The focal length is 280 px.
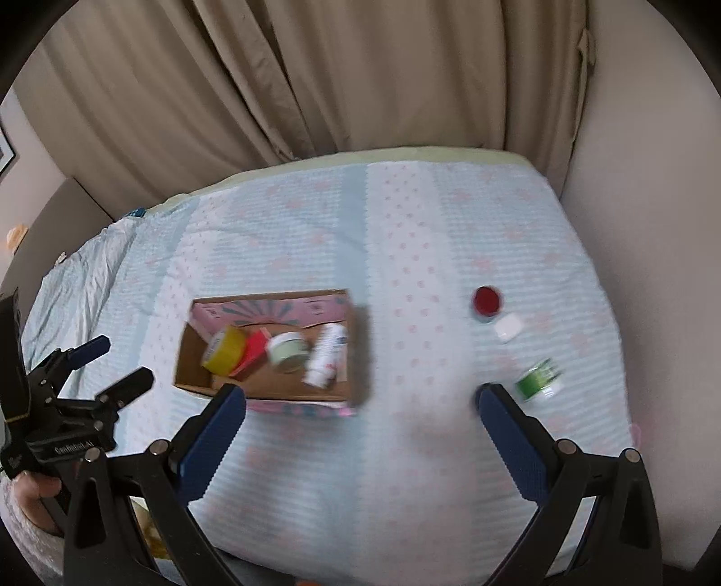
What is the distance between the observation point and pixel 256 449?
39.9 cm

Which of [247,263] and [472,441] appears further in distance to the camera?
[247,263]

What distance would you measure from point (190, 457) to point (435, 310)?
0.445 meters

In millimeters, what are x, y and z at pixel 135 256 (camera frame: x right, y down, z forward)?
(-791, -176, 722)

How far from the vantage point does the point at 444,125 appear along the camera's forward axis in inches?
26.47

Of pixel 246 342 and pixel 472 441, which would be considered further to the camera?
pixel 246 342

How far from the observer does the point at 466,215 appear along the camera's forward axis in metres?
0.555

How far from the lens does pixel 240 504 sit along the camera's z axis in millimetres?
349

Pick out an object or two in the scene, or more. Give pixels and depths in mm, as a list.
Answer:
- yellow roll (225,349): 436 mm
- red block (252,349): 459 mm
- pale blue quilt (405,234): 554 mm
- cardboard box (193,360): 440 mm
- pale green jar (286,349): 422 mm
- green container (538,378): 332 mm

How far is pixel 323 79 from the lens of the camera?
600 mm

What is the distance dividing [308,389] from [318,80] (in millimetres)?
812

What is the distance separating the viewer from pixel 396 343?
45.4 centimetres

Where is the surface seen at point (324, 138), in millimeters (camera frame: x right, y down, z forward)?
(-124, -571, 811)

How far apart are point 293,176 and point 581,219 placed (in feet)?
2.954

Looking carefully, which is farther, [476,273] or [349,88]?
[349,88]

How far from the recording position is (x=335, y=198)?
0.642 meters

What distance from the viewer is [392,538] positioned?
30.1 centimetres

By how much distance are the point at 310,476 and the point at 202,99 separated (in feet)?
3.330
